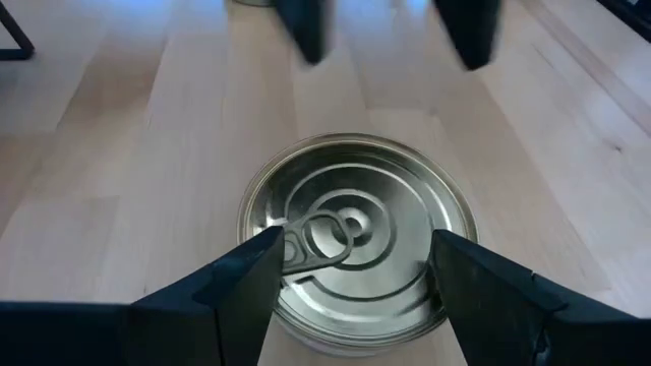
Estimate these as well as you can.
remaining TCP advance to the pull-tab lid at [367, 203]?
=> 1.8cm
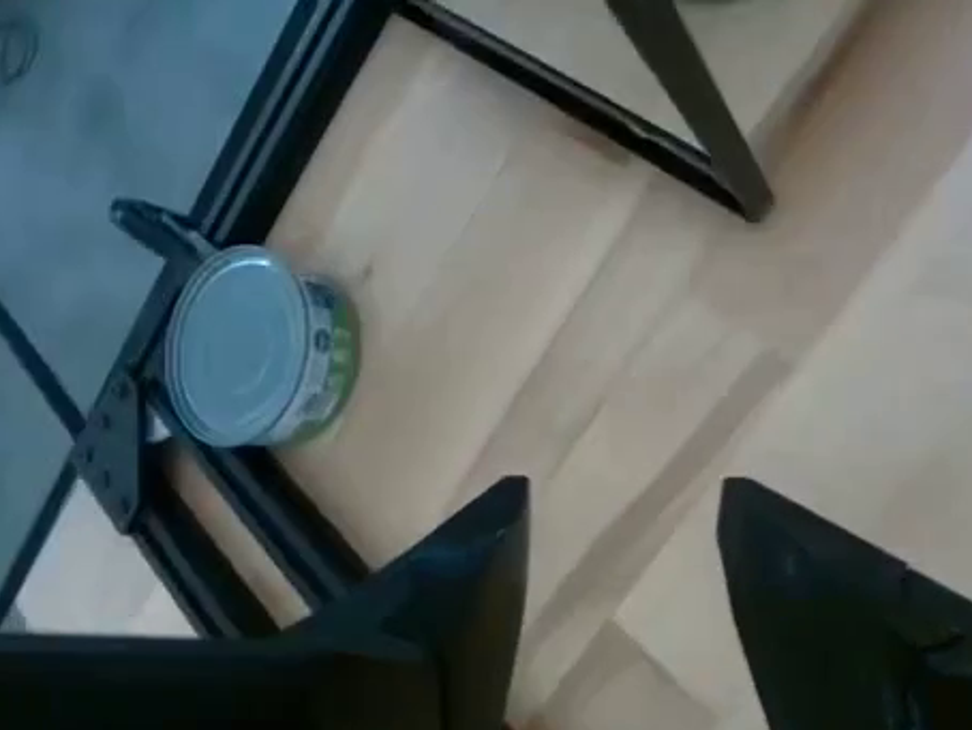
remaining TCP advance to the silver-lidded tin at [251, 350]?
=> 17.0cm
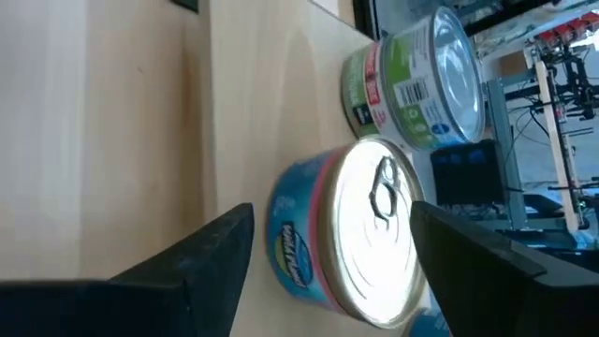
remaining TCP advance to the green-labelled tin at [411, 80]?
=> 8.0cm
